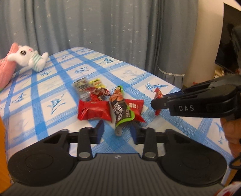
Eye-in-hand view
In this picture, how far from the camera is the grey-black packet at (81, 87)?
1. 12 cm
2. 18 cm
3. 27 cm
3. 27 cm
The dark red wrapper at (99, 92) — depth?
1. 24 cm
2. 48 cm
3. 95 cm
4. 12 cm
1. 24 cm
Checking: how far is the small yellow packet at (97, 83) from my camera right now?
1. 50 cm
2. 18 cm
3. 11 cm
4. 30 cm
4. 30 cm
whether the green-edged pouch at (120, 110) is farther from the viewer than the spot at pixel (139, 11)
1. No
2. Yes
1. No
